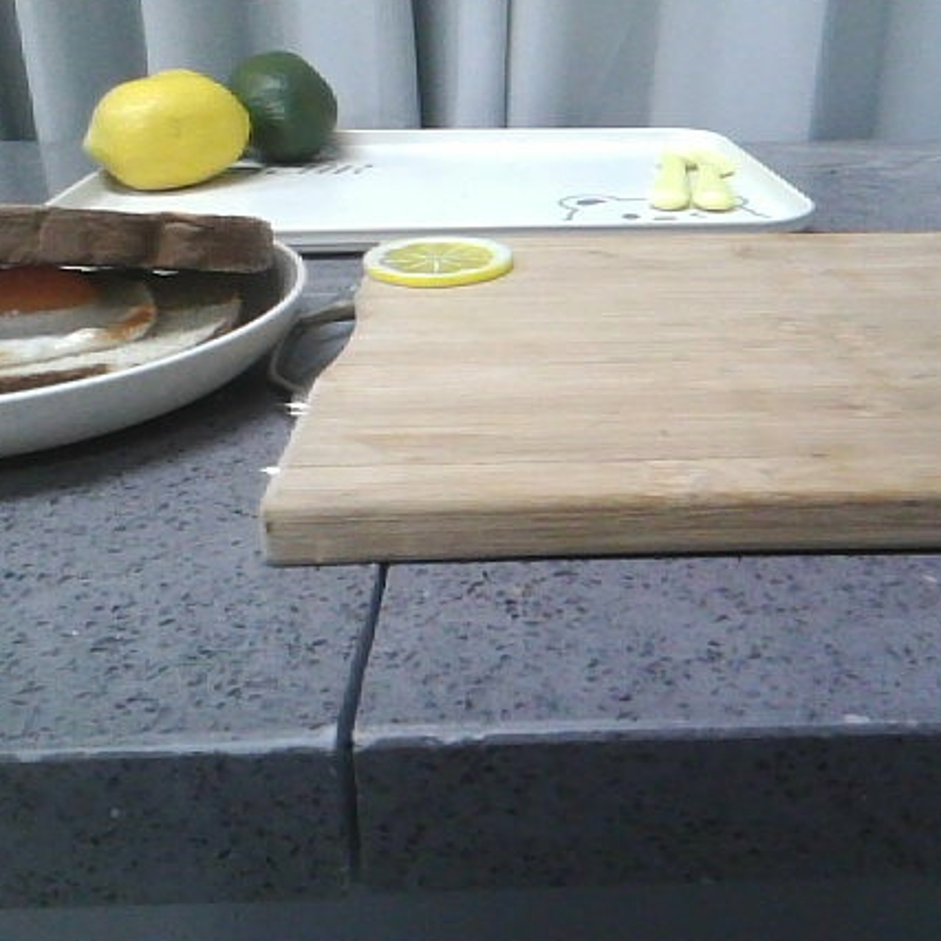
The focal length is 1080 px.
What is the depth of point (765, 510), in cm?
25.5
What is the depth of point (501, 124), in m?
0.783
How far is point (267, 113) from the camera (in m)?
0.646
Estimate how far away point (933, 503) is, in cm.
25.8
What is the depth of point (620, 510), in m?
0.255
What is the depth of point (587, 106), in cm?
81.6
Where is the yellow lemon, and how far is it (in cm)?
(159, 131), 58.5 cm
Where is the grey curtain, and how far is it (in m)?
(3, 20), 0.852 m
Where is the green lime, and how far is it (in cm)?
(294, 109), 65.2 cm
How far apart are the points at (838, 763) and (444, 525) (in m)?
0.103
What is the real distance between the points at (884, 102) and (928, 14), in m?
0.072
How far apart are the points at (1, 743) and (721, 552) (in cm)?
15.6
